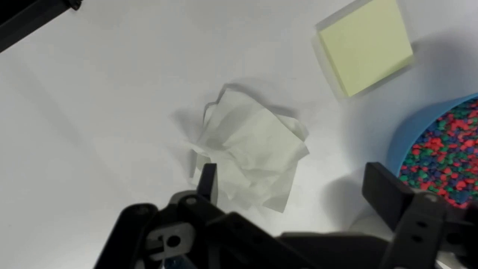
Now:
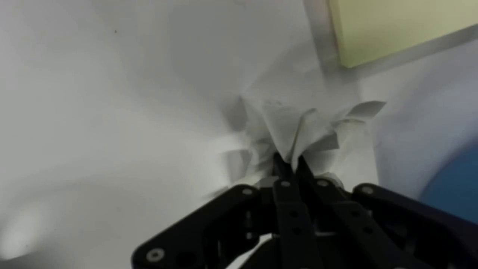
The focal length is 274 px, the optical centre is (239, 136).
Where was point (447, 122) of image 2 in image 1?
[410, 107]
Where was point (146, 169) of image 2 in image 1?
[255, 161]
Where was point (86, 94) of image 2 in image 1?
[226, 128]
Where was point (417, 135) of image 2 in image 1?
[395, 117]
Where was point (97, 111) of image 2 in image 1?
[231, 135]
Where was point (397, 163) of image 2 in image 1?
[389, 134]
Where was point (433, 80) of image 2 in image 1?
[395, 88]
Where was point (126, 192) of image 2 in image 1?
[245, 176]
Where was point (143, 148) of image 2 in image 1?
[254, 150]
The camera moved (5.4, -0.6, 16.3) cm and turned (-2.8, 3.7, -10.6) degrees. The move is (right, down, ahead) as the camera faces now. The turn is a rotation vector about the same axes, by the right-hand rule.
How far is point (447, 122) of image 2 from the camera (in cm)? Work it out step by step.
Same point in image 1: (410, 107)
Lens distortion: small
Without the rotation = (410, 107) rotated by (2.8, -3.7, 10.6) degrees = (390, 124)
Disparity in x = 390 - 447 = -57 px
Pixels from centre = 390 - 239 = 151 px
Depth = (focal length * move right - pixels from centre * move ahead) / disparity = (274 * 5.4 - 151 * 16.3) / (-57) = (1479.6 - 2461.3) / (-57) = -981.7 / (-57) = 17.2 cm
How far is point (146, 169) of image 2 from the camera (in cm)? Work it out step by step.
Same point in image 1: (255, 161)
Lens distortion: small
Without the rotation = (255, 161) rotated by (2.8, -3.7, 10.6) degrees = (234, 148)
Disparity in x = 234 - 146 = 88 px
Pixels from centre = 234 - 239 = -5 px
Depth = (focal length * move right - pixels from centre * move ahead) / disparity = (274 * 5.4 - (-5) * 16.3) / 88 = (1479.6 - (-81.5)) / 88 = 1561.1 / 88 = 17.7 cm
